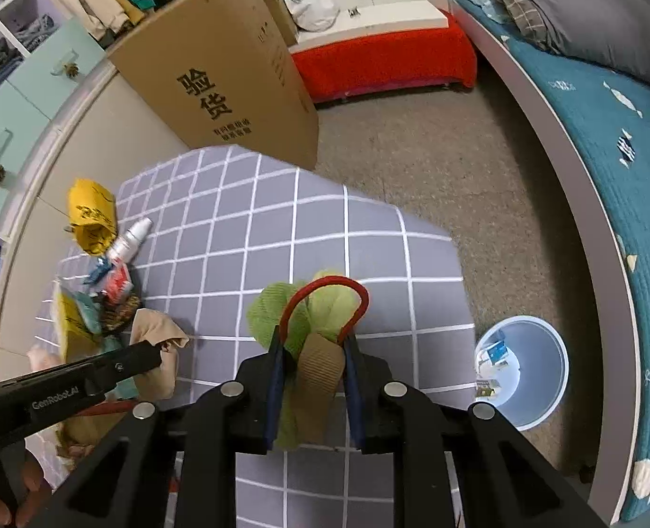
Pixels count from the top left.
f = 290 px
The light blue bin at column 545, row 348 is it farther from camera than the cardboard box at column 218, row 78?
no
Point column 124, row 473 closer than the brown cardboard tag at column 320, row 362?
yes
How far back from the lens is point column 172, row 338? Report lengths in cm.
16.4 centimetres
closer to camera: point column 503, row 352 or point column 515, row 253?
point column 503, row 352
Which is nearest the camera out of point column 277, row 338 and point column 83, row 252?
point column 277, row 338
